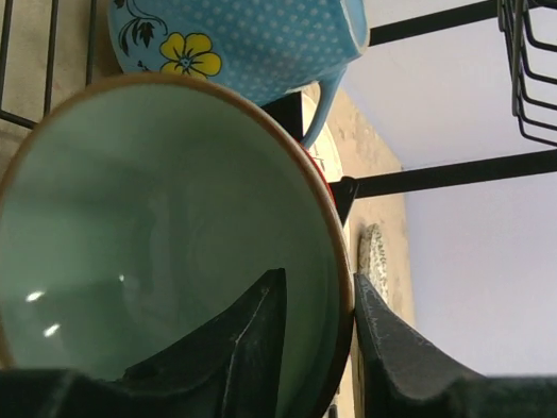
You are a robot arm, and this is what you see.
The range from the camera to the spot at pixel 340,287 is 120 mm.
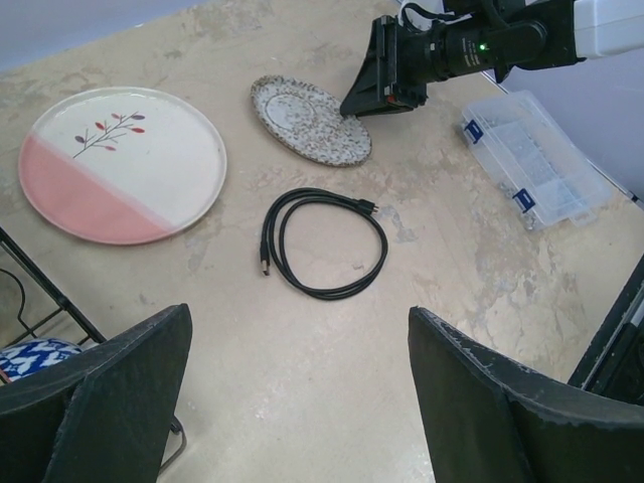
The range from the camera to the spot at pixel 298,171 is 535 mm.
